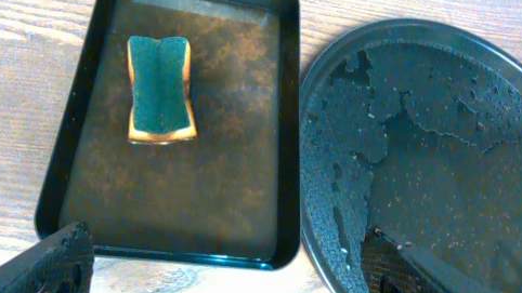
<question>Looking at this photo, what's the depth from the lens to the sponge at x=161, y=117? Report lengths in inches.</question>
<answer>11 inches</answer>
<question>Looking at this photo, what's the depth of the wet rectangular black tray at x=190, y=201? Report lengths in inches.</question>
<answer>11 inches</answer>
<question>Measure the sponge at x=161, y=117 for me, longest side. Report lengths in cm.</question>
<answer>9 centimetres</answer>
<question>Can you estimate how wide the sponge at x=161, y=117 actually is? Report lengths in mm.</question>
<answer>46 millimetres</answer>
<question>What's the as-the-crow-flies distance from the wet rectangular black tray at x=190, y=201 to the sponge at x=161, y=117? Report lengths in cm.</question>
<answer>7 centimetres</answer>
